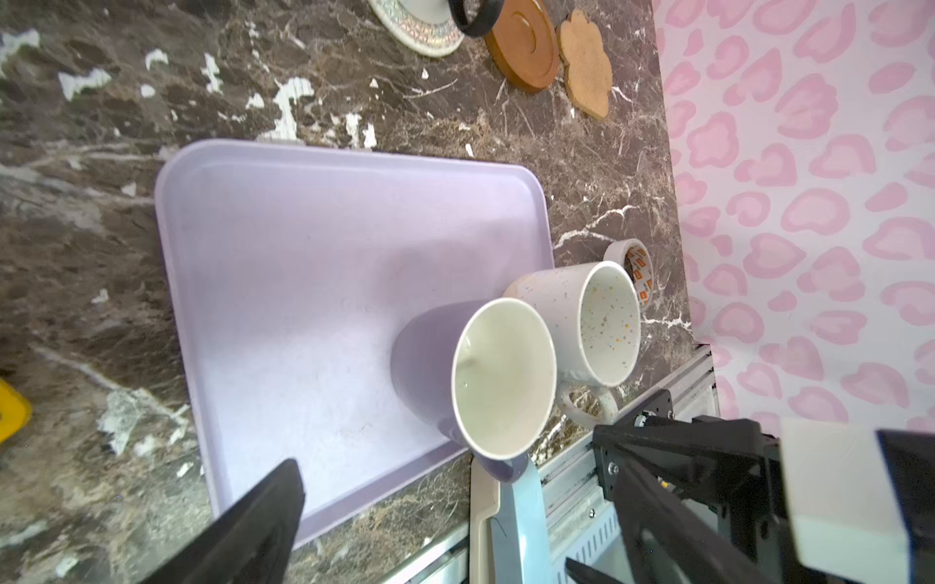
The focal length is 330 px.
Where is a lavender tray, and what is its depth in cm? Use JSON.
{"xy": [316, 244], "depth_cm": 21.7}
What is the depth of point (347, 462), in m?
0.219
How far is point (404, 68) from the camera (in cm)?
27.0
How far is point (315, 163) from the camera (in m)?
0.217
